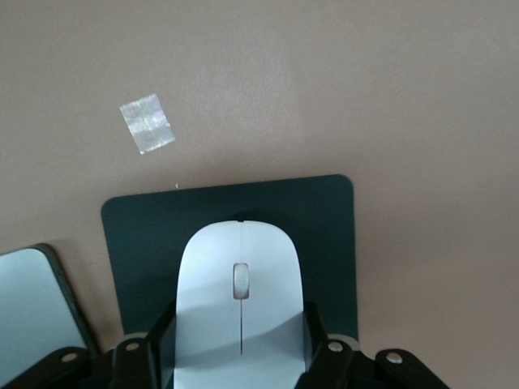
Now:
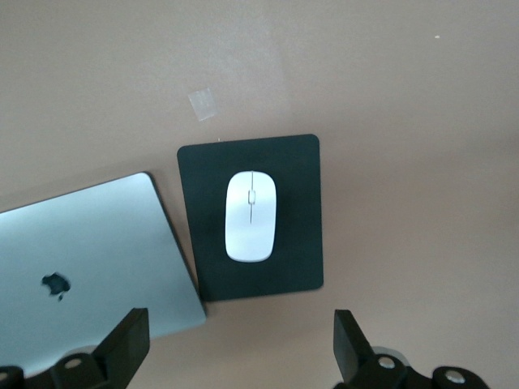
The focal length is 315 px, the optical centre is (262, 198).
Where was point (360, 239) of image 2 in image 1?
[420, 348]
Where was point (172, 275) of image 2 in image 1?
out of view
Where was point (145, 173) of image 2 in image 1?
[40, 247]
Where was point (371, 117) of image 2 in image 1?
[439, 147]
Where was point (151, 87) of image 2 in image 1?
[51, 92]
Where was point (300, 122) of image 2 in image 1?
[320, 155]
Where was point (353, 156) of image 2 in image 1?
[408, 211]
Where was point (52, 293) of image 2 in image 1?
out of view
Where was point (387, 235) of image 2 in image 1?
[464, 340]
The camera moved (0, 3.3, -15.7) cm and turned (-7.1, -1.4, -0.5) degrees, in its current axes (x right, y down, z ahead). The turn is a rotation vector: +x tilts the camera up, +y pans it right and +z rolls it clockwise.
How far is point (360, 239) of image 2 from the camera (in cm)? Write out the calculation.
Match in image 1: (420, 348)
Lens distortion: small
Corrected for the turn = (420, 348) rotated by (7.1, 1.4, 0.5) degrees = (421, 305)
Disparity in y = 305 − 239 = 66 px
Pixels from centre = 305 − 198 = 107 px
Depth = (focal length × move down − pixels from centre × move ahead) ÷ disparity = (315 × 3.3 − 107 × (-15.7)) ÷ 66 = (1039.5 − (-1679.9)) ÷ 66 = 2719.4 ÷ 66 = 41.2 cm
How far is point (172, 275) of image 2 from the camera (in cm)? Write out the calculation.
Match in image 1: out of view, so can't triangulate
Depth ≈ 38.6 cm
